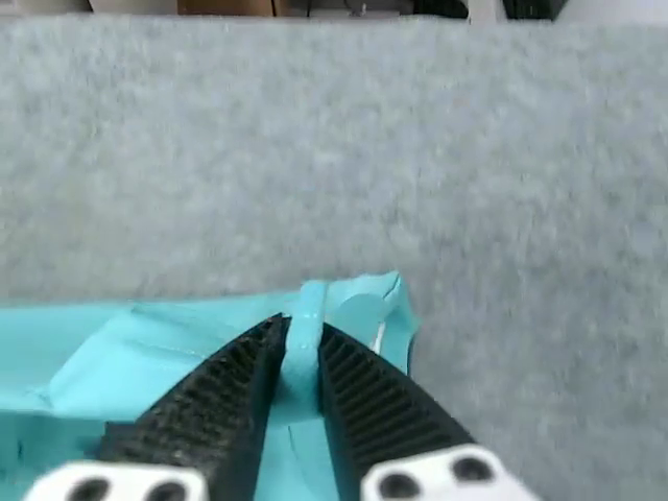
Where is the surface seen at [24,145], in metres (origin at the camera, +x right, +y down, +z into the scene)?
(-0.187, -0.061, 0.293)

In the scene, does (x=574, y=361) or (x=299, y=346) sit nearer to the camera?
(x=299, y=346)

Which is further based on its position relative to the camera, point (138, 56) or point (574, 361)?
point (138, 56)

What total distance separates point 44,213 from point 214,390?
238mm

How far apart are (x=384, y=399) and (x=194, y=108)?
250mm

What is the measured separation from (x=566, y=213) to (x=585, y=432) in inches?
4.53

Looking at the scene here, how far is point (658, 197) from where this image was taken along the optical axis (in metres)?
0.267

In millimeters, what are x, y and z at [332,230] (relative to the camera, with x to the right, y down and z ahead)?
(3, -8, 269)

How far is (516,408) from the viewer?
24.1 centimetres

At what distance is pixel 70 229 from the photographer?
0.277 metres

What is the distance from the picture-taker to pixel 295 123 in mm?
289

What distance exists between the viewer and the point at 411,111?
287 millimetres

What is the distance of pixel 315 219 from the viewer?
0.891 feet

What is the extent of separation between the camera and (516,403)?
242 millimetres

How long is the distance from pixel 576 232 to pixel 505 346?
76 millimetres

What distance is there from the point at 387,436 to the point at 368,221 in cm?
19.0

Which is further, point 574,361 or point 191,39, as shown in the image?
point 191,39

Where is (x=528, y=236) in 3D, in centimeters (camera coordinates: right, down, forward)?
(11.2, -0.4, 26.4)

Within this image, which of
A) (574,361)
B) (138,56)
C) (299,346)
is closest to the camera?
(299,346)

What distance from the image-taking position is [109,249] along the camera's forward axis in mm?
272

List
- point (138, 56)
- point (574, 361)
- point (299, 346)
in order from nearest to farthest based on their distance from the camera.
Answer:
point (299, 346), point (574, 361), point (138, 56)

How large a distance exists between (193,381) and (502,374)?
192 mm

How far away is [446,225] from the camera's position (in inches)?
10.51
